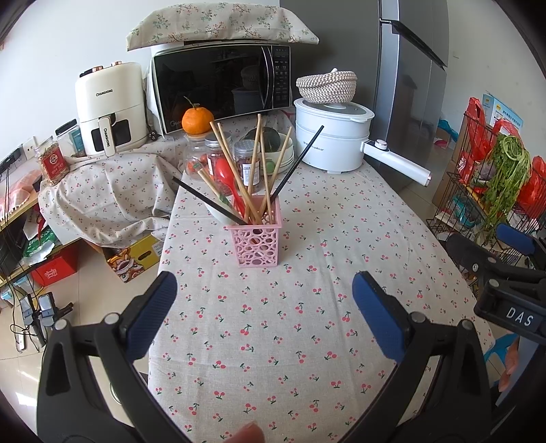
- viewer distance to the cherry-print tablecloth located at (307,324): 0.271 m
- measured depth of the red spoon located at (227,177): 0.324 m
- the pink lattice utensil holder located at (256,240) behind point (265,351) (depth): 0.073 m
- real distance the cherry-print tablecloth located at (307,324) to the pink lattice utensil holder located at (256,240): 0.149 m
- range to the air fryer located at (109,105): 0.422 m
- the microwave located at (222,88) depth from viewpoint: 0.546 m
